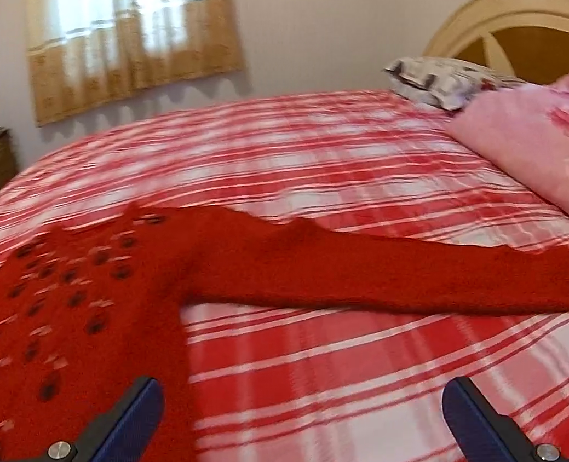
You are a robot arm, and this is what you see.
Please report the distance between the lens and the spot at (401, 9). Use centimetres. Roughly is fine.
around 168 centimetres
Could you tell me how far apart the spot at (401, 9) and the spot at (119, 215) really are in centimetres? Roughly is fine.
around 206 centimetres
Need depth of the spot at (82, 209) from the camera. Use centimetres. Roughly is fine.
around 54 centimetres
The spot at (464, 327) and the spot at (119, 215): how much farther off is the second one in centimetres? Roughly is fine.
around 26 centimetres
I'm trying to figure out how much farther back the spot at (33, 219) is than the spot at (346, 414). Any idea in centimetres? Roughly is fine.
around 38 centimetres
